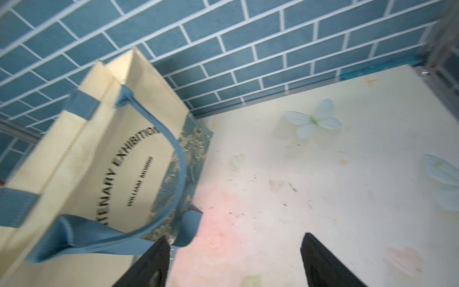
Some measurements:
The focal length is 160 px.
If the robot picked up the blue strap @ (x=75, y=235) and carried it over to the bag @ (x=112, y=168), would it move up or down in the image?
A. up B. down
A.

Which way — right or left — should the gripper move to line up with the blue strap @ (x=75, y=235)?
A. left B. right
A.

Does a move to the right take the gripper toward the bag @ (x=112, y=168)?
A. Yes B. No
B.

